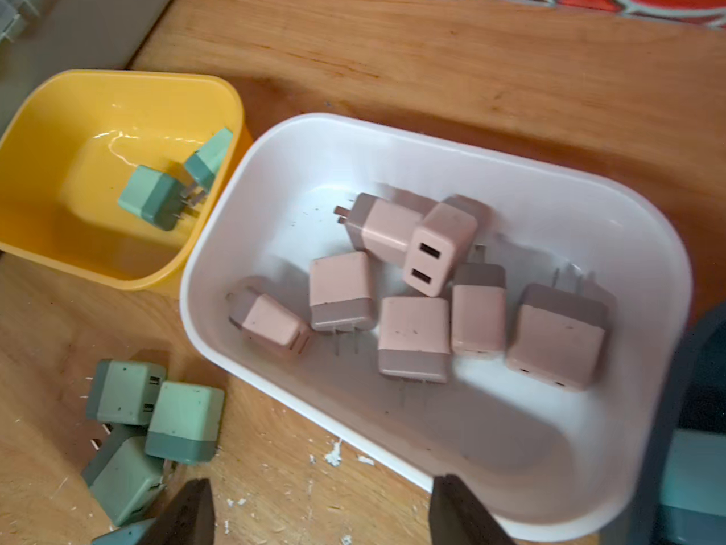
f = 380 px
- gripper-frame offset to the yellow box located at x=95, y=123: 232 millimetres left, 46 millimetres up, 349 millimetres forward
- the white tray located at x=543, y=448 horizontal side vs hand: right
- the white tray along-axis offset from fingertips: 91 millimetres
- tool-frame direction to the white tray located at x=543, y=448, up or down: down
